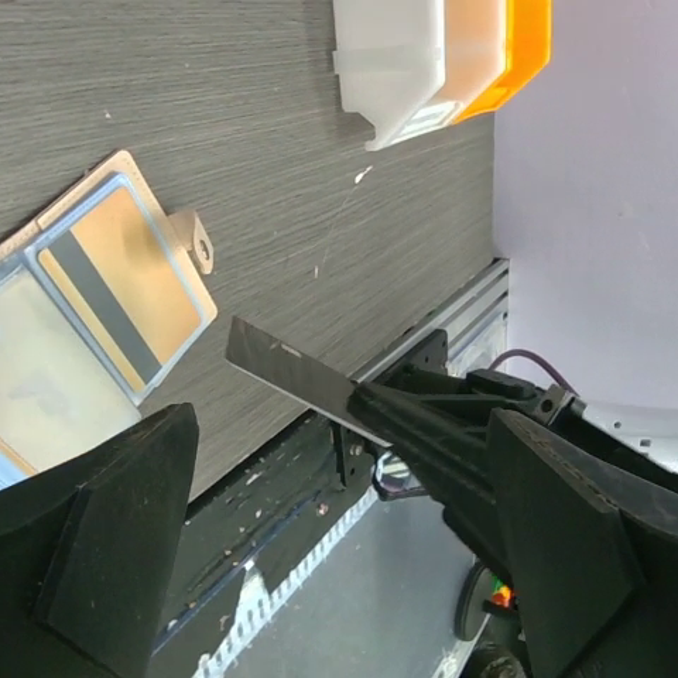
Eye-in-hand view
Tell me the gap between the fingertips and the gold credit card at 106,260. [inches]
About 6.8 inches.
